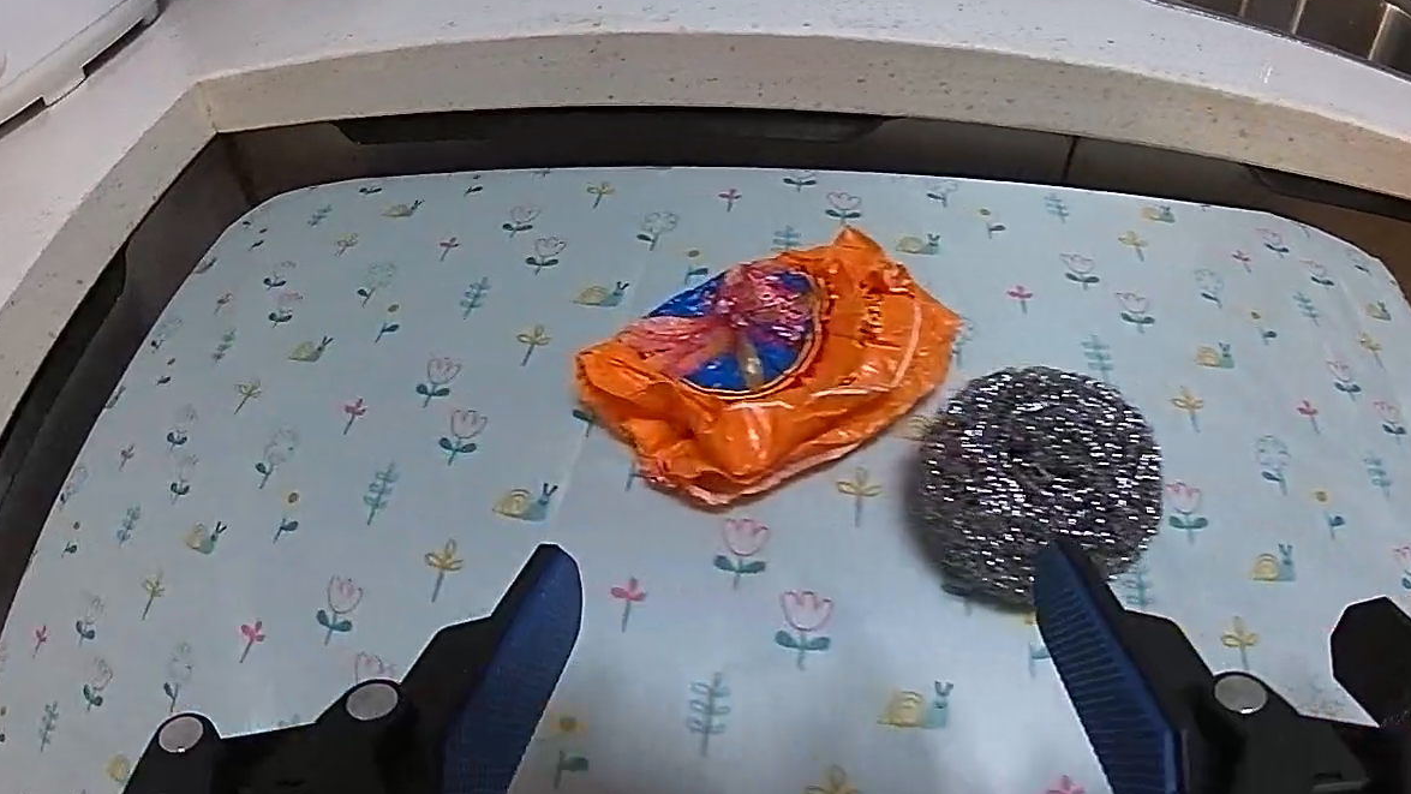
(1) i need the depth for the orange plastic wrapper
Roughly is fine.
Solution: 25 cm
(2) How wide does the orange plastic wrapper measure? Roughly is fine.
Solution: 11 cm
